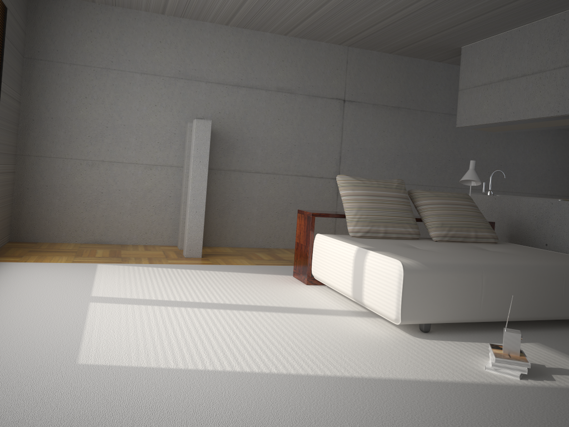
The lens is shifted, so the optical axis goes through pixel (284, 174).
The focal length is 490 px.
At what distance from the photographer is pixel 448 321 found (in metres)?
3.50

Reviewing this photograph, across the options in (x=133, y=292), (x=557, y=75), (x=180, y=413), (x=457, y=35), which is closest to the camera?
(x=180, y=413)

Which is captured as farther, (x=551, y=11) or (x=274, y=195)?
(x=274, y=195)

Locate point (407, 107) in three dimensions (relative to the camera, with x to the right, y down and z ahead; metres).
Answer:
(1.98, -1.08, 7.94)

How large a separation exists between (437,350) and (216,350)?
141 cm

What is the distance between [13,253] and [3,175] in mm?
890

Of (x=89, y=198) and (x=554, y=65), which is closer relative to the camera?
(x=554, y=65)

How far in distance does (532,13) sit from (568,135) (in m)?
4.28

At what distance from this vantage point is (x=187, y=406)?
2.16 meters

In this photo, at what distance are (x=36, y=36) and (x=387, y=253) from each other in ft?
17.0

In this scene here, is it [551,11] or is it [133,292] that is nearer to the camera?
[133,292]

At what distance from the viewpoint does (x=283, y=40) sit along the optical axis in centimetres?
726

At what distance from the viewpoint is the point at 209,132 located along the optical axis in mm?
5964

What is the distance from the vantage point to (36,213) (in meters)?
6.23

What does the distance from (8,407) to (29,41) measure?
5.32 meters

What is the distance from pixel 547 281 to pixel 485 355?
1.03 meters

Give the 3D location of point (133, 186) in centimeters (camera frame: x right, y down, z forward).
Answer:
(-203, 17, 660)

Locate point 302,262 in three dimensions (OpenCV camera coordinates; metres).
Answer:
(0.18, 0.89, 4.99)

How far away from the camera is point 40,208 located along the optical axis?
6.24 m

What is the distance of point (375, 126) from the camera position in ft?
25.5

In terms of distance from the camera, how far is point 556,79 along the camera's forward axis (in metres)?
5.58

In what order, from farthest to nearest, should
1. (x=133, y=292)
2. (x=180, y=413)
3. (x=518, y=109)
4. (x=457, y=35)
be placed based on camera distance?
(x=457, y=35), (x=518, y=109), (x=133, y=292), (x=180, y=413)

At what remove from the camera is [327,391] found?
2.42 metres
